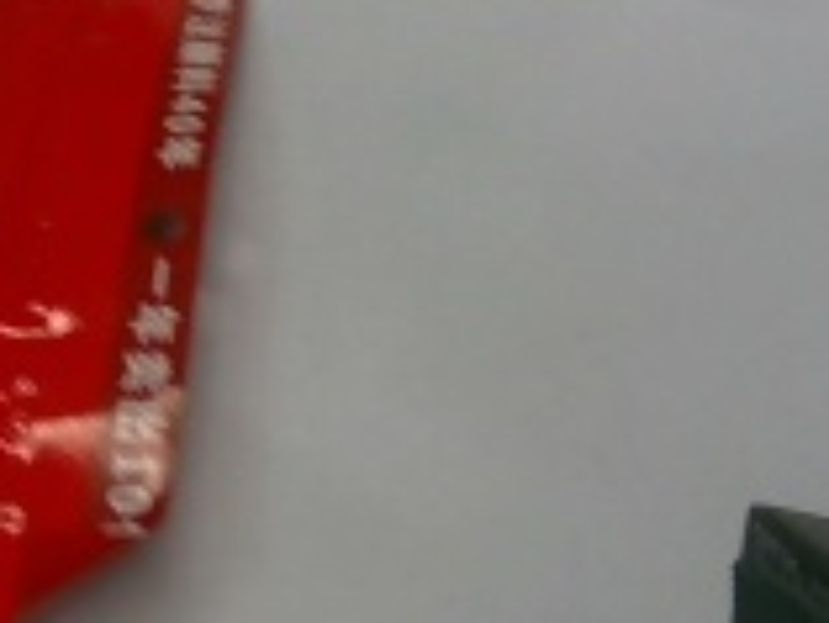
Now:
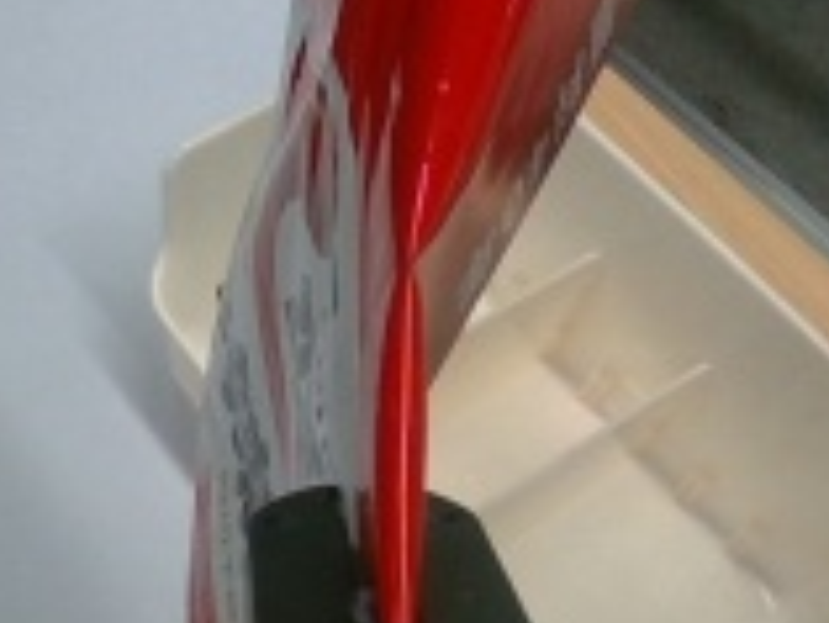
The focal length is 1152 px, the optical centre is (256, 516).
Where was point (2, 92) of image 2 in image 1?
out of view
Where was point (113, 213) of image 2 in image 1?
out of view
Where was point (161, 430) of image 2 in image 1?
out of view
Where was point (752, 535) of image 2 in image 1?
out of view
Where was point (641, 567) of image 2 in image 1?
out of view
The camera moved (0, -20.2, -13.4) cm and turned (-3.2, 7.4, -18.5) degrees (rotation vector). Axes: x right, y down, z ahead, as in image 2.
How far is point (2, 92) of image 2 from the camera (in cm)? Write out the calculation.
In image 1: out of view, so can't triangulate
Estimated depth ≈ 49.1 cm
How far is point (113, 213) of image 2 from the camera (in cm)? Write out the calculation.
In image 1: out of view, so can't triangulate
Estimated depth ≈ 46.6 cm
